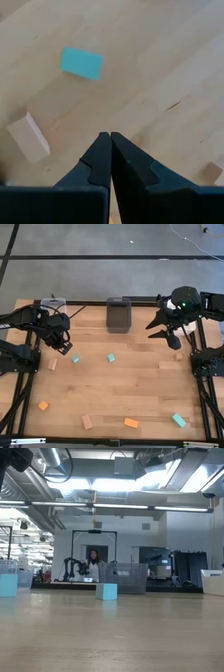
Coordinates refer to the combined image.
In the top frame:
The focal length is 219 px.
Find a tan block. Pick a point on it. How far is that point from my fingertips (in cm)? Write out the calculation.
Where the fingertips would meet: at (106, 143), depth ≈ 11.0 cm
Tan block: at (29, 138), depth ≈ 28.5 cm
Forward = object depth - fingertip depth = 28.5 - 11.0 = 17.5 cm
Right of the fingertips ≈ -8.4 cm
Down from the fingertips ≈ 2.3 cm
Distance = √(forward² + right² + down²) = √(17.5² + (-8.4)² + 2.3²) = 19.5 cm
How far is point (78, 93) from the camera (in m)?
0.310
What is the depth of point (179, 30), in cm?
31.5
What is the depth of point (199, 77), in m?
0.342
